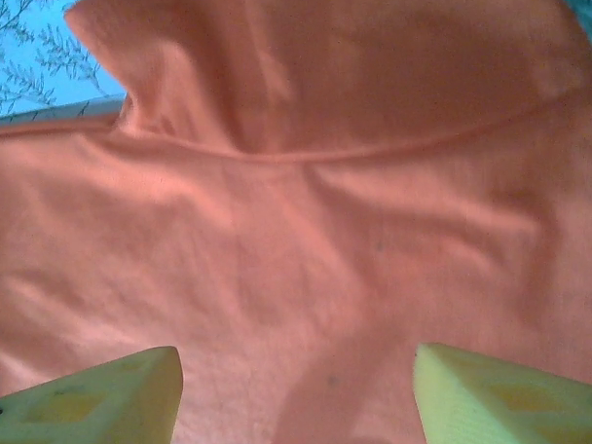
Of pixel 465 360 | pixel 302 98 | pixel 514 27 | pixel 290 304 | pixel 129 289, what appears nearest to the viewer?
pixel 465 360

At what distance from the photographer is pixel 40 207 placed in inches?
8.83

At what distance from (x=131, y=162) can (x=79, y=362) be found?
14.8cm

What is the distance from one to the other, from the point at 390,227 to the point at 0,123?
231 mm

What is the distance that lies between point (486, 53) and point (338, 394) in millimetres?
154

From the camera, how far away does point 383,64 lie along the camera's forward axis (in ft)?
0.450

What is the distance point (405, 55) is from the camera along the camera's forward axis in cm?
13.4

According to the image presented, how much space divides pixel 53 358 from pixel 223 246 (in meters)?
0.171

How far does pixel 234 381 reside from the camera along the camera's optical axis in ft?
0.659

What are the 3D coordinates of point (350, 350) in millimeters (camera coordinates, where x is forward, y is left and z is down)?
(171, -24, 57)

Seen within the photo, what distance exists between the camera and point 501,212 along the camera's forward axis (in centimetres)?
13.5

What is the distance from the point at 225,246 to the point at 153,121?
0.069m

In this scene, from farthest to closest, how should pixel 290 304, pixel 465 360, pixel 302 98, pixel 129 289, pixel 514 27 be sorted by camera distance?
1. pixel 129 289
2. pixel 290 304
3. pixel 302 98
4. pixel 514 27
5. pixel 465 360

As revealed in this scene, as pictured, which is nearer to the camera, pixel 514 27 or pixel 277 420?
pixel 514 27

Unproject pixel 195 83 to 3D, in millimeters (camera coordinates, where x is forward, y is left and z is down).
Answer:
(167, 45, -61)

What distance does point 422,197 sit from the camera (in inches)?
5.65

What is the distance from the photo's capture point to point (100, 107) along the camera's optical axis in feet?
0.627

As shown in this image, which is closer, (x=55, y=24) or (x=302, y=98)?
(x=302, y=98)

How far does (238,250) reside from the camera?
0.180m

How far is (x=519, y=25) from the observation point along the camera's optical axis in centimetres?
12.0

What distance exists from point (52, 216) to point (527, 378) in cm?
24.4

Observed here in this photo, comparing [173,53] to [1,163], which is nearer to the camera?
[173,53]

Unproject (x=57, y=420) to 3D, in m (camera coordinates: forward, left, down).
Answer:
(0.061, 0.039, 0.032)
